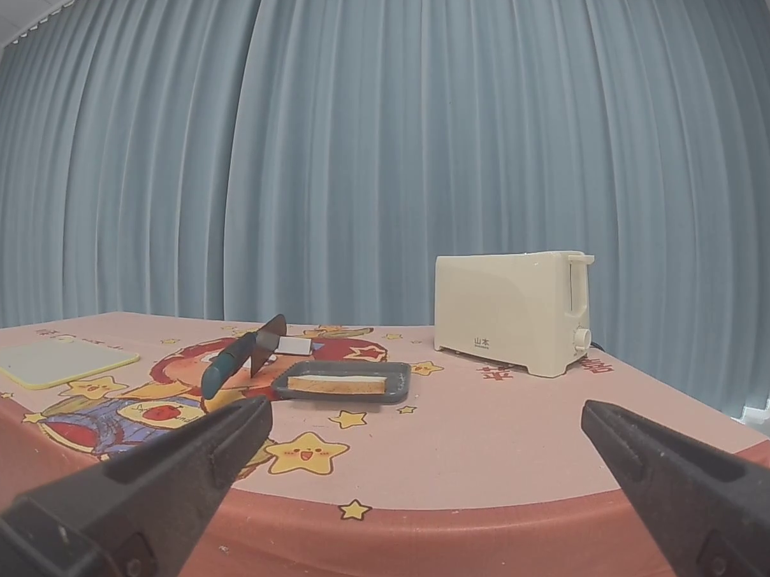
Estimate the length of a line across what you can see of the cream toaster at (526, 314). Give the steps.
Actual size ≈ 24.3 cm
Edge pixels: (434, 314), (589, 314)
Apparent size = 589 − 434 = 155 px
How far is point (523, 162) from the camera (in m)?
1.271
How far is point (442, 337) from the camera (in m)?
0.531
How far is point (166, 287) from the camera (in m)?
1.214
